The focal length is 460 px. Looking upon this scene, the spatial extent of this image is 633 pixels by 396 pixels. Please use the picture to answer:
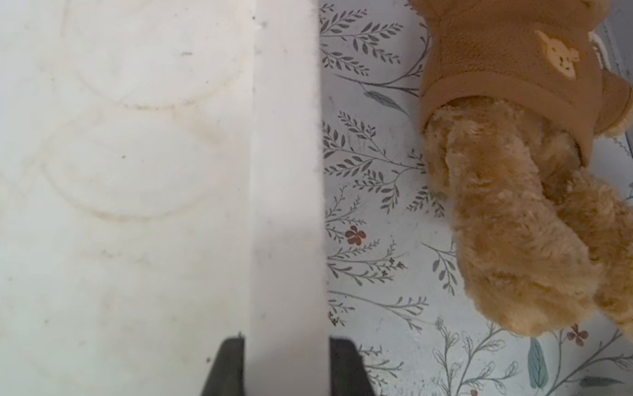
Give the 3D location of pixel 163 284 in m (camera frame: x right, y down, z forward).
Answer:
(-0.038, 0.019, 0.117)

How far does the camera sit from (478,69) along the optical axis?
305 millimetres

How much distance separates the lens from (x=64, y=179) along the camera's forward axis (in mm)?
123

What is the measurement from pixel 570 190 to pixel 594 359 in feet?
0.412

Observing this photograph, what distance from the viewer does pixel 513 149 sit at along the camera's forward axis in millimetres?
283

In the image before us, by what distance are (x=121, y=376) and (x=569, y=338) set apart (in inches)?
13.36

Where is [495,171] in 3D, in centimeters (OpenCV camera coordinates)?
(10.3, -1.7, 27.7)

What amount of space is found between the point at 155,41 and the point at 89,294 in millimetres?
67

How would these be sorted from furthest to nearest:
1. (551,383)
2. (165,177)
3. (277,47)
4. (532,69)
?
(551,383) → (532,69) → (165,177) → (277,47)

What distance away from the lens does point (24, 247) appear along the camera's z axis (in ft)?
0.392

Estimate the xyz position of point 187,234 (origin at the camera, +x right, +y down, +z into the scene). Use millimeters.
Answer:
(-33, 8, 119)

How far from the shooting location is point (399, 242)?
373mm

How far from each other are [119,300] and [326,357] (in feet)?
0.192

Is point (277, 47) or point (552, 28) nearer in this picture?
point (277, 47)

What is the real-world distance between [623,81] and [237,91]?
356 millimetres

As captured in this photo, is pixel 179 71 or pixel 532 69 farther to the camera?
pixel 532 69

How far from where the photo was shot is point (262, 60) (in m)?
0.099

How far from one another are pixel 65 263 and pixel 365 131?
0.299 meters

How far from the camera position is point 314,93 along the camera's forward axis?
0.096 meters

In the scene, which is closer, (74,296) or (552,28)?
(74,296)

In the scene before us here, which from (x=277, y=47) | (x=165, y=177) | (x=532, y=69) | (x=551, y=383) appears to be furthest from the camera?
(x=551, y=383)

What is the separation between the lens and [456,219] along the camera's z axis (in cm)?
29.0

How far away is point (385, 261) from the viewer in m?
0.370
